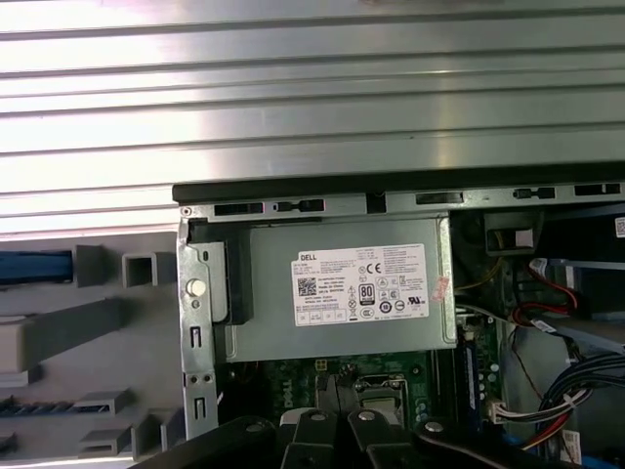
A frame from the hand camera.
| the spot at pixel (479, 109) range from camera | 38.6 centimetres |
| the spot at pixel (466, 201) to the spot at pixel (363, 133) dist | 19.1 centimetres |
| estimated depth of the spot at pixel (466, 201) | 21.6 centimetres |
